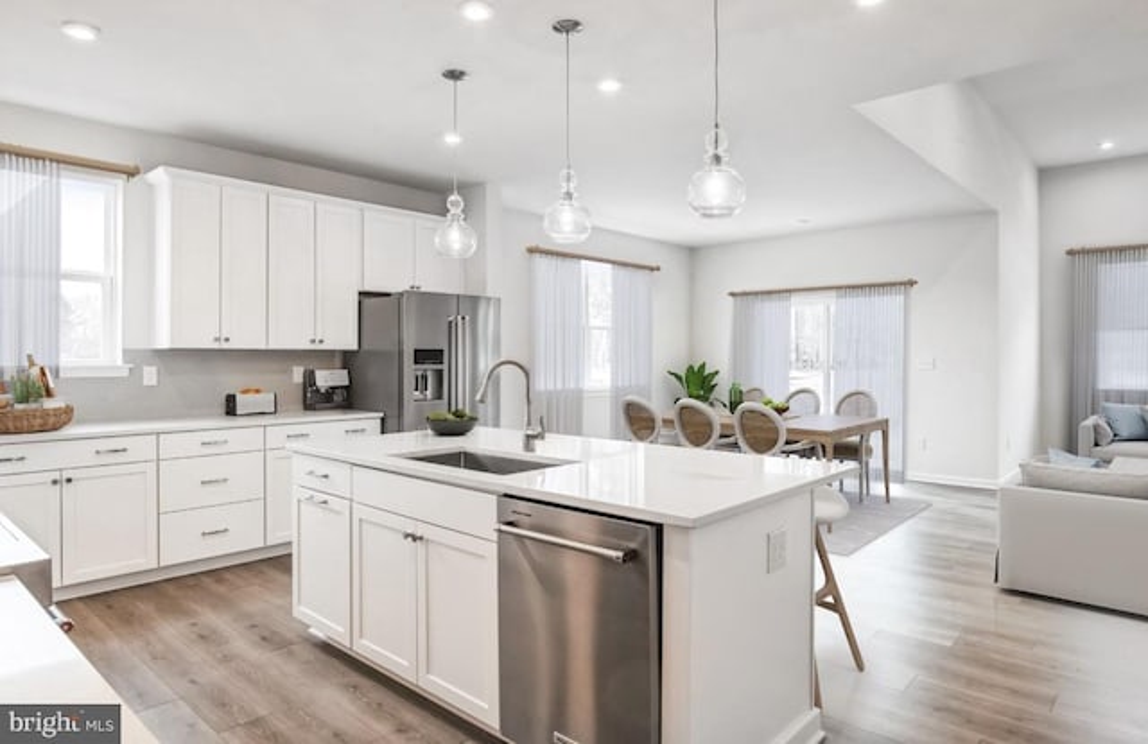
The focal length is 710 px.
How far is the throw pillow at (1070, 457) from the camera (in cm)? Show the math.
Edge pixels: (1046, 455), (1099, 461)
True span ≈ 32.3 cm
Apparent span = √((1099 − 1046)² + (461 − 455)²) = 53 px
Distance from the camera = focal length × true span ÷ apparent span = 710 × 32.3 ÷ 53 = 432.7 cm
